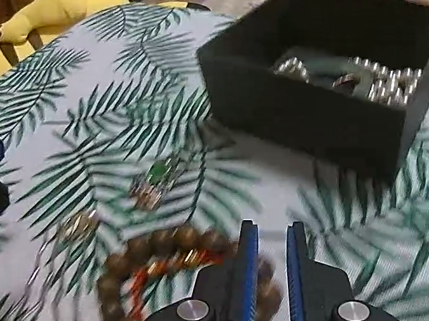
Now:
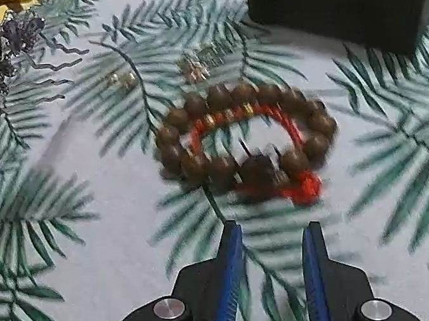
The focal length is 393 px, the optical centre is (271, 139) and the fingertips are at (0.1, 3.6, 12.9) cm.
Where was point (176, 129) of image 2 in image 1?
[116, 278]
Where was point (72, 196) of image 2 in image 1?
out of view
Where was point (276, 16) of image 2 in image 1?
[242, 123]
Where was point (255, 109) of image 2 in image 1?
[200, 258]
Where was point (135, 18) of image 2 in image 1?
[100, 105]
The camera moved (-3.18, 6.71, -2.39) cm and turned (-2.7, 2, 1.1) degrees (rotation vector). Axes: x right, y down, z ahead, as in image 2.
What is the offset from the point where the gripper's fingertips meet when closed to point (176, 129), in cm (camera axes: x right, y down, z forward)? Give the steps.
In image 1: (116, 278)
Lens distortion: too large to triangulate
Depth by eye ≈ 19.8 cm
Right of the camera = (x - centre x) × depth / focal length = (176 - 271) × 19.8 / 393 = -4.8 cm
Down from the camera = (y - centre y) × depth / focal length = (129 - 139) × 19.8 / 393 = -0.5 cm
From the fingertips = (right, down, depth) - fingertips = (-4.8, -0.5, 19.8) - (0.1, 3.6, 12.9) = (-4.9, -4.1, 6.9) cm
Between the fingers? no
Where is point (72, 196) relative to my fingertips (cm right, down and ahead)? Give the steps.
In image 1: out of view, so can't triangulate
Depth by eye ≈ 18.3 cm
Right of the camera ≈ -10.4 cm
Down from the camera ≈ 3.0 cm
From the fingertips = (right, down, depth) - fingertips = (-10.4, 3.0, 18.3) - (0.1, 3.6, 12.9) = (-10.5, -0.6, 5.4) cm
Between the fingers? no
